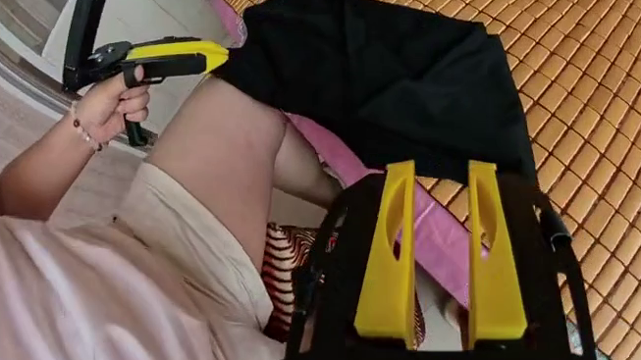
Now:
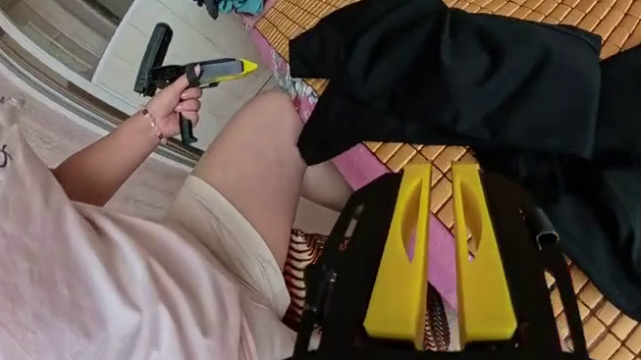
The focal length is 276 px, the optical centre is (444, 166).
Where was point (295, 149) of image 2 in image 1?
[265, 130]
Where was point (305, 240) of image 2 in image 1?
[285, 236]
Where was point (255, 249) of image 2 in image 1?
[226, 249]
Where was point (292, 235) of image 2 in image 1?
[268, 231]
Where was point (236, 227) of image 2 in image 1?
[202, 224]
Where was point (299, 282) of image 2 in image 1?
[284, 285]
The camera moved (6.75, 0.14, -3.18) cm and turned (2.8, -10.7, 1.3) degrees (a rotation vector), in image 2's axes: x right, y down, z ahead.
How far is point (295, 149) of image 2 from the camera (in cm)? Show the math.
Match in image 1: (265, 130)
Lens distortion: too large to triangulate
Depth ≈ 50.9 cm
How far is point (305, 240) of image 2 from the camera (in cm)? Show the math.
Match in image 1: (285, 236)
Lens distortion: too large to triangulate
Depth ≈ 42.9 cm
